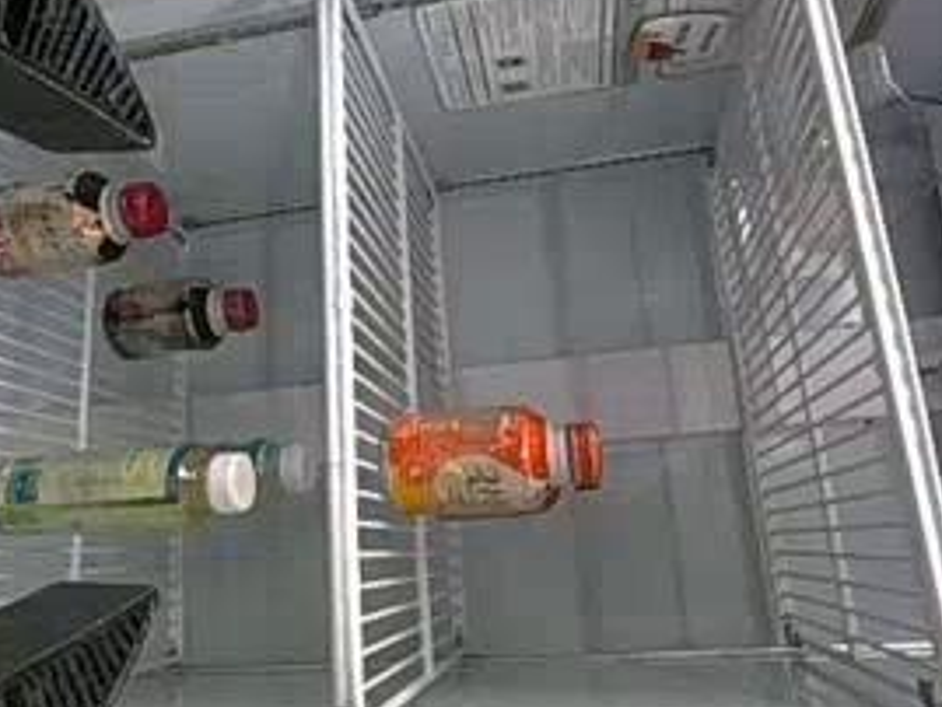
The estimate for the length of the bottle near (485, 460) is 128 mm.
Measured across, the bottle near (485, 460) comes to 65 mm.
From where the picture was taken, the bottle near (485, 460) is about 454 mm away.
